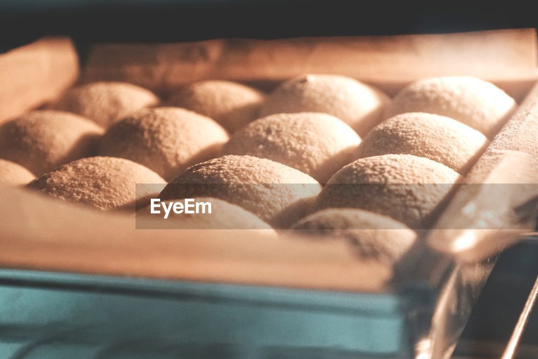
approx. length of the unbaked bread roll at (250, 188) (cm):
5.4
